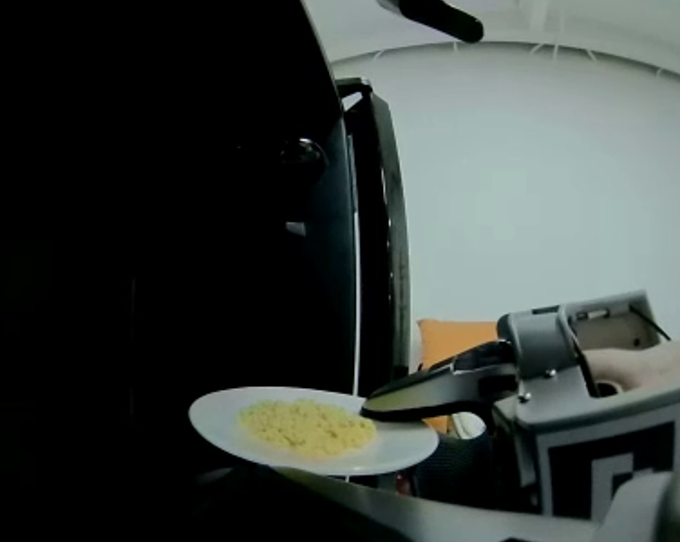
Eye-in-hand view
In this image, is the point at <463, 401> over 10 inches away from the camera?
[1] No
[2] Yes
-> 1
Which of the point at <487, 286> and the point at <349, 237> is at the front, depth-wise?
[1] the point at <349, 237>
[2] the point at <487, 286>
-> 1
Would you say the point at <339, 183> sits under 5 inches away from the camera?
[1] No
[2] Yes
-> 1
